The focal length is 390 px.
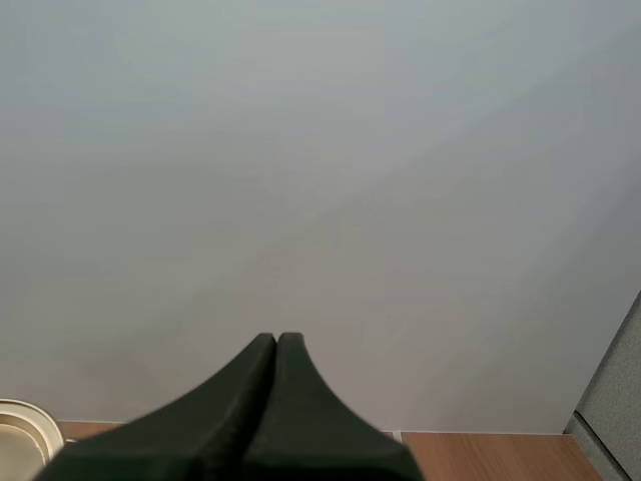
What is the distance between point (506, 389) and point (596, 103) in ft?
1.238

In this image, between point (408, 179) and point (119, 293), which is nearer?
point (408, 179)

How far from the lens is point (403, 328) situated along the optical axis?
485mm

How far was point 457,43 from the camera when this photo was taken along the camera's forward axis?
344mm

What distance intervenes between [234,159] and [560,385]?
528 millimetres

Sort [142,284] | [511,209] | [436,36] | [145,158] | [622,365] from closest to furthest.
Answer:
[436,36]
[145,158]
[511,209]
[142,284]
[622,365]

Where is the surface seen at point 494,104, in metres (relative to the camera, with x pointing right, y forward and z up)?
(0.164, 0.369, 0.134)

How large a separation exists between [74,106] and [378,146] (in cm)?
29.0

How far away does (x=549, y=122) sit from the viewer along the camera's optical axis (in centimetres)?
37.9

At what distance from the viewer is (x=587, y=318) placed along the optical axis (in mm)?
487

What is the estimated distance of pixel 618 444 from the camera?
50.5 cm

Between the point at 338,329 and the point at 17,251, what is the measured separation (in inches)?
14.77

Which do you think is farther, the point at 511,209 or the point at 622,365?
the point at 622,365

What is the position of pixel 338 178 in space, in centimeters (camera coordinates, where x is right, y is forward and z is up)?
(1.5, 39.7, 6.7)

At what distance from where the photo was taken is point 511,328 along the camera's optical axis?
490 millimetres

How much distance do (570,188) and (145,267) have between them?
47.3cm

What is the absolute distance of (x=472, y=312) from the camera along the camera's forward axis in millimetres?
477

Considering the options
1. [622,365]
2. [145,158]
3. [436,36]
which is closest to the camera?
[436,36]

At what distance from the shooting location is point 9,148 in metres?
0.376

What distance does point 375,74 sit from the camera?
354mm

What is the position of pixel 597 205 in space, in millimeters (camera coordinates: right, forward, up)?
(300, 420, 42)

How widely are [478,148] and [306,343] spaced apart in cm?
30.1
